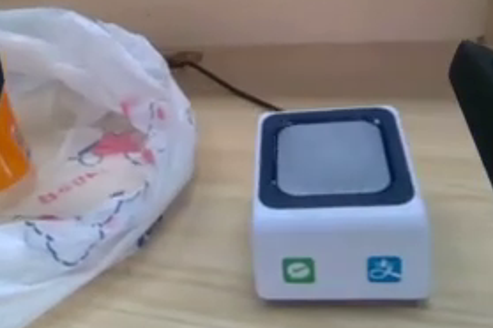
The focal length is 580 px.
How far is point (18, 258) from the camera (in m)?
0.375
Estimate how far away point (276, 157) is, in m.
0.363
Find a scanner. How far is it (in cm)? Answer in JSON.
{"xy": [333, 201], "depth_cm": 32.4}
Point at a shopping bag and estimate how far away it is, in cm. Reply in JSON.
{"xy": [68, 184], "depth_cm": 48.4}
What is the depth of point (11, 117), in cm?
47.2
